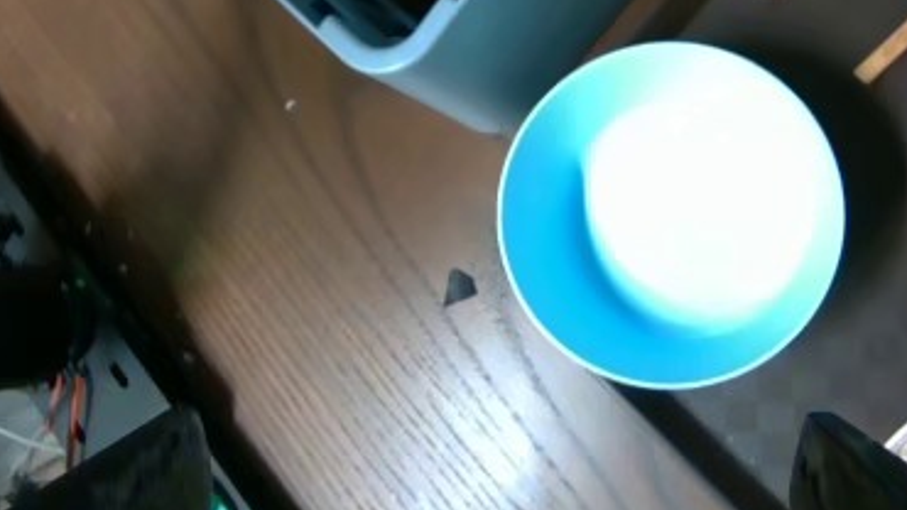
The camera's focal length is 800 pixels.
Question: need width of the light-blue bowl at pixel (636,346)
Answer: 11.8 cm

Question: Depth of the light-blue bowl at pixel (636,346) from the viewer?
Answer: 29.6 cm

